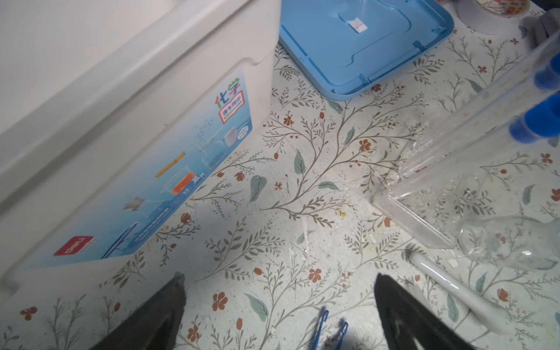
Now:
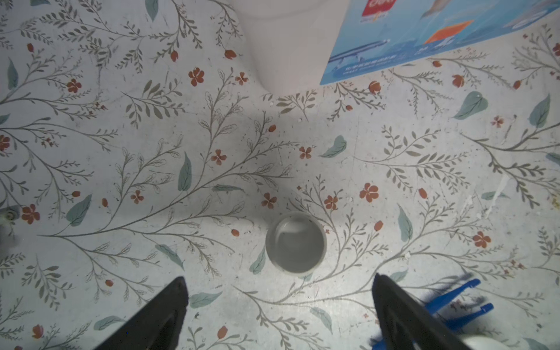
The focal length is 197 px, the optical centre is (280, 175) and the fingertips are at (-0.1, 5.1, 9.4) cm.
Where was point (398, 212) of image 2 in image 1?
[248, 300]
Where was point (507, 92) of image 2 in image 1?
[273, 164]
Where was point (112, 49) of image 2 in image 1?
out of view
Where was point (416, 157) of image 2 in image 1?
[239, 247]
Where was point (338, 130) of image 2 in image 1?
[173, 269]
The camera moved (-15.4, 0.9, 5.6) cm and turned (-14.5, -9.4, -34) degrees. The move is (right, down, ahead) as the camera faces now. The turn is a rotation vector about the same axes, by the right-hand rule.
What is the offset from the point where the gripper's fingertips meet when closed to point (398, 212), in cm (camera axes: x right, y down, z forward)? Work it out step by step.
Match in image 1: (248, 300)
Lens distortion: small
With the camera's turn undone = (248, 300) rotated by (14.5, 9.4, 34) degrees = (238, 214)
Parallax in x = 238 - 398 = -160 px
Pixels from centre = 238 - 280 = -42 px
Depth = (focal length × move right - pixels from centre × move ahead) / parallax = (197 × (-15.4) - (-42) × 5.6) / (-160) = (-3033.8 - (-235.2)) / (-160) = -2798.6 / (-160) = 17.5 cm
Right of the camera ≈ 10.5 cm
Down from the camera ≈ 3.1 cm
Offset = (right, down, depth) - fingertips = (10.5, 3.1, 17.5) - (-0.1, 5.1, 9.4) = (10.6, -2.0, 8.1) cm
Between the fingers? no
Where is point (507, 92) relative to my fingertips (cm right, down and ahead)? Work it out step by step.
Match in image 1: (273, 164)
Lens distortion: small
With the camera's turn undone = (273, 164) rotated by (14.5, 9.4, 34) degrees = (327, 122)
Parallax in x = 327 - 507 = -180 px
Pixels from centre = 327 - 280 = 47 px
Depth = (focal length × move right - pixels from centre × move ahead) / parallax = (197 × (-15.4) - 47 × 5.6) / (-180) = (-3033.8 - 263.2) / (-180) = -3297 / (-180) = 18.3 cm
Right of the camera ≈ 21.2 cm
Down from the camera ≈ -7.2 cm
Offset = (right, down, depth) - fingertips = (21.2, -7.2, 18.3) - (-0.1, 5.1, 9.4) = (21.3, -12.3, 8.9) cm
Between the fingers? no
